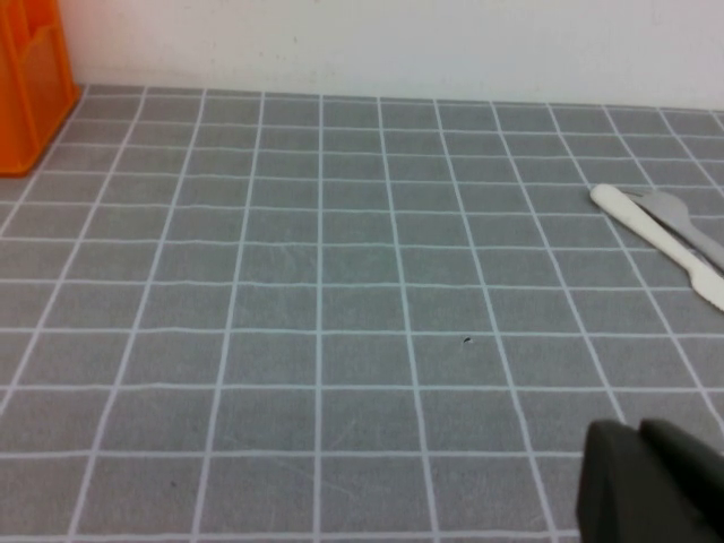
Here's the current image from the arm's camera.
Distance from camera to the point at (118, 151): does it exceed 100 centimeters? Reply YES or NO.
NO

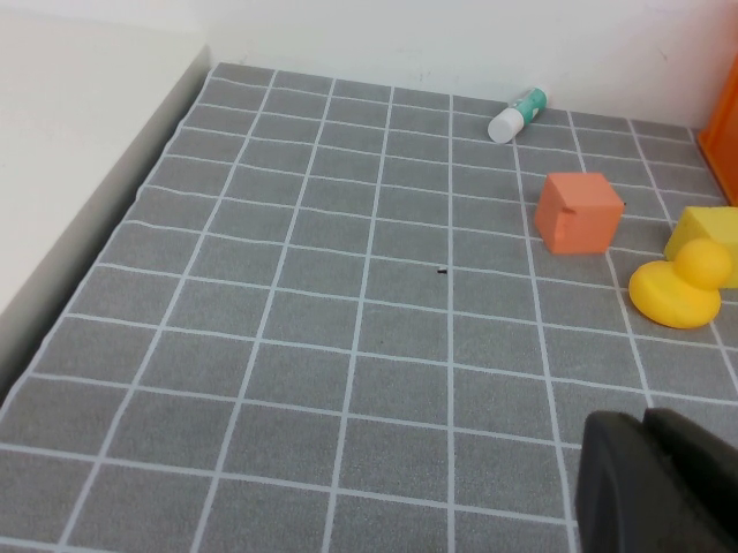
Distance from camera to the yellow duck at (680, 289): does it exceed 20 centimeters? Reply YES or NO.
YES

